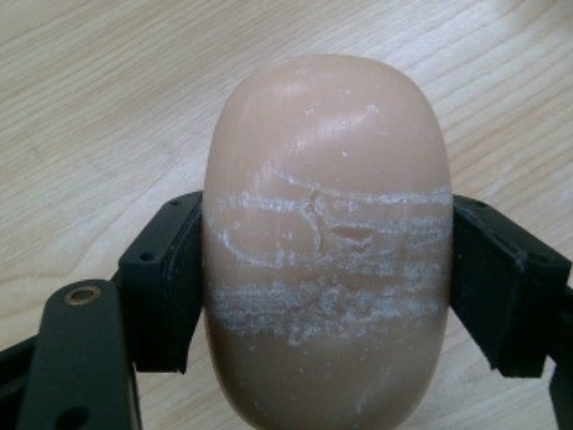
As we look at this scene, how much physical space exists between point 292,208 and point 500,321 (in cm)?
4.3

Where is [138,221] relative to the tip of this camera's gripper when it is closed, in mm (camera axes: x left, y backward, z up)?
(70, -46, 4)

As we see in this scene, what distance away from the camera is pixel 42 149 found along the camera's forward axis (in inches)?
6.24

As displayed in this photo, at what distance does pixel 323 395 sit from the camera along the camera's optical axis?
7.9cm

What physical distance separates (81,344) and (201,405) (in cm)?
11.8

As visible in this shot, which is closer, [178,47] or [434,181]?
[434,181]

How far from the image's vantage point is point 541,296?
0.218 feet

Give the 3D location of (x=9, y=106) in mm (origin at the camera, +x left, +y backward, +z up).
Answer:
(116, -159, 45)

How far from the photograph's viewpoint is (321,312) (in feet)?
0.249

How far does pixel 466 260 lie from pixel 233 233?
0.048 meters

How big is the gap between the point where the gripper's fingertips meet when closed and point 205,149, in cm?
6.8

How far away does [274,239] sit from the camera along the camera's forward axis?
0.244ft

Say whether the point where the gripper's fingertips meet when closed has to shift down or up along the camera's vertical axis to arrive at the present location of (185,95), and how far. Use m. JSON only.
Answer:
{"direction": "up", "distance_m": 0.054}

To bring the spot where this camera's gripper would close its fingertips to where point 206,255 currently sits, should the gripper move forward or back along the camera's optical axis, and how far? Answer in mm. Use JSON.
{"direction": "back", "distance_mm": 29}

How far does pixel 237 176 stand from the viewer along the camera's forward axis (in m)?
0.078

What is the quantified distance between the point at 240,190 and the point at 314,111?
0.069 ft

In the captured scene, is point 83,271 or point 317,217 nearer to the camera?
point 317,217

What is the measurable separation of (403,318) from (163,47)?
13.8cm

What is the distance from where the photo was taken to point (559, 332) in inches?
2.66

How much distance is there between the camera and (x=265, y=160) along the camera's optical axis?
0.247 ft

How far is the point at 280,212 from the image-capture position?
0.074 meters

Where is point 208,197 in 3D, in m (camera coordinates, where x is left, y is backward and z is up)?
(0.017, -0.083, 0.004)

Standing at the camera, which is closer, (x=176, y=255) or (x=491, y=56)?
(x=176, y=255)

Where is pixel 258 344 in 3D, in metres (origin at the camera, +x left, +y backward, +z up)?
(0.006, -0.078, -0.026)

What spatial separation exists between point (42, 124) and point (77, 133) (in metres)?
0.016
